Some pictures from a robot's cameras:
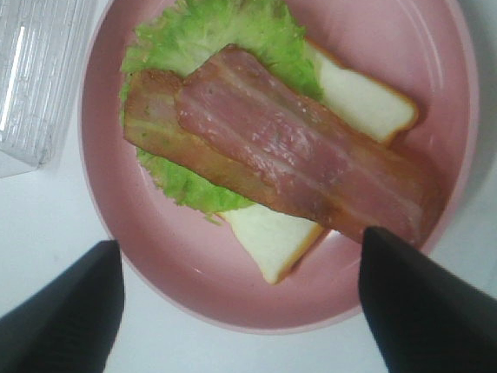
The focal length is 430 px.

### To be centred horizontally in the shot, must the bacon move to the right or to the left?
left

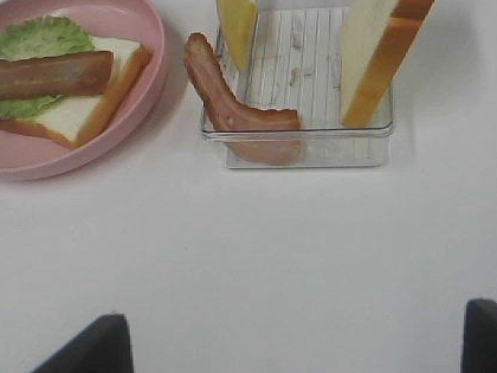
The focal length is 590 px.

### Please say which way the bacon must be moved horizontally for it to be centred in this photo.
right

